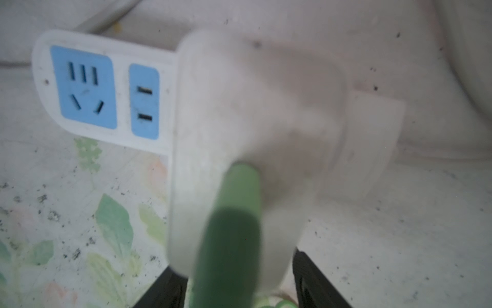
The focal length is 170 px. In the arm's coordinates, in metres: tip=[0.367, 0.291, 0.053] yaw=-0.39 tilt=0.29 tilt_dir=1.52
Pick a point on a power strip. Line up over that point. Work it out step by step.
Power strip: at (105, 81)
Where the gripper would land: (247, 220)
Error right in the image ≈ -0.077 m
Error up in the image ≈ 0.090 m
Image right, in the arm's axes = (cos(yaw), sin(yaw)) = (cos(-0.39), sin(-0.39)) = (0.925, -0.380)
Image up, in the arm's axes = (-sin(yaw), cos(yaw)) = (0.380, 0.925)
Move = error right × image right + error up × image up = -0.077 × (0.925, -0.380) + 0.090 × (0.380, 0.925) = (-0.037, 0.113) m
New position = tip + move = (0.367, 0.291) + (-0.037, 0.113) = (0.330, 0.404) m
Length of the move = √((-0.037)² + 0.113²) = 0.119 m
Lined up before the move (within 0.02 m)? 0.119 ≥ 0.02, so no
